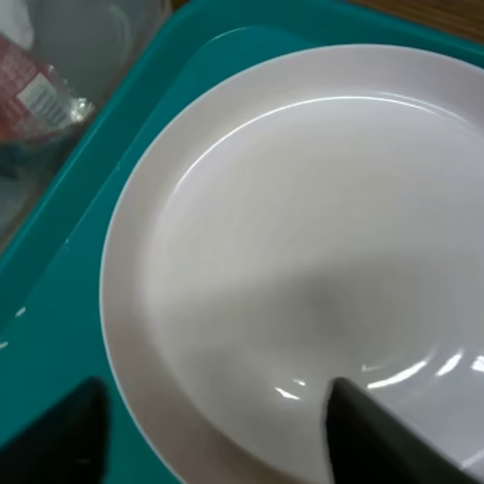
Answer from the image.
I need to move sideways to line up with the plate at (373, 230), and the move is 6.3 centimetres to the right.
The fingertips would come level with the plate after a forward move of 9.0 centimetres.
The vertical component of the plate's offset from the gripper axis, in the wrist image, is 0.2 centimetres up.
